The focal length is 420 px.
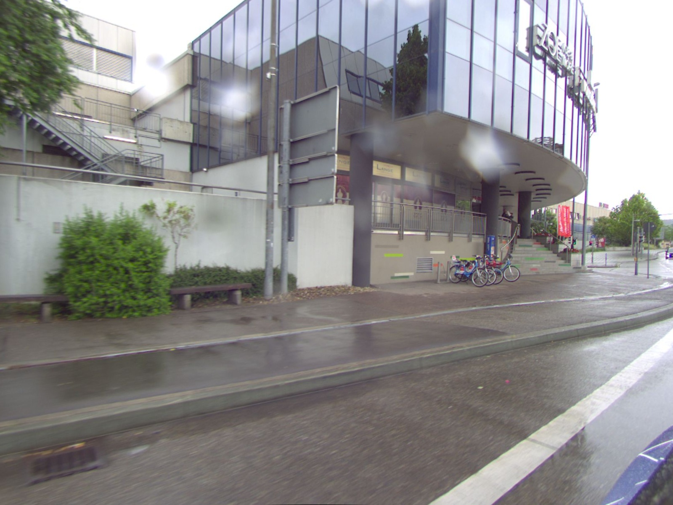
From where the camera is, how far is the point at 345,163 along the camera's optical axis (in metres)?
16.6

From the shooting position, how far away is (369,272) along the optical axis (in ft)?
46.3

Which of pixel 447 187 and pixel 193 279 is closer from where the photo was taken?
pixel 193 279

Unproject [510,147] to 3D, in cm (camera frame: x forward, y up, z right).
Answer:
(1595, 379, 649)

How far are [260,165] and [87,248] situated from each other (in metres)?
10.8

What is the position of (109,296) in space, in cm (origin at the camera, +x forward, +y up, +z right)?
(788, -82, -439)

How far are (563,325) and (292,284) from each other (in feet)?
22.9

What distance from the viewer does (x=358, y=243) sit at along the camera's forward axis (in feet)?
45.7

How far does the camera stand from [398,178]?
734 inches

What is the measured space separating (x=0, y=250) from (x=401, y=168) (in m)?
14.7

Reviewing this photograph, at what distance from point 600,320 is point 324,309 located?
18.2 ft

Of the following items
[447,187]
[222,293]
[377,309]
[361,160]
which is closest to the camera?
[377,309]

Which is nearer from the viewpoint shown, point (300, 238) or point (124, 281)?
point (124, 281)

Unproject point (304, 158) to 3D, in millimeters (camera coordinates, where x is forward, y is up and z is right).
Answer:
(11050, 2404, -863)

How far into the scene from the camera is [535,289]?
14.8m

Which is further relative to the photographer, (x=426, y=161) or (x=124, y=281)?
(x=426, y=161)

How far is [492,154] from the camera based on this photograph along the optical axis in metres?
17.3

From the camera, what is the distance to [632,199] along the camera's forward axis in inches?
2699

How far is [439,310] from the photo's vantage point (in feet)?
32.8

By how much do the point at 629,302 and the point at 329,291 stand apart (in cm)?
805

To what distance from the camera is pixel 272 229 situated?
1232 centimetres

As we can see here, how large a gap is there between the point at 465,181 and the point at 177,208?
18.0m

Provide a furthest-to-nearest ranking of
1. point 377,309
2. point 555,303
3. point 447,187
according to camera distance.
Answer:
point 447,187, point 555,303, point 377,309
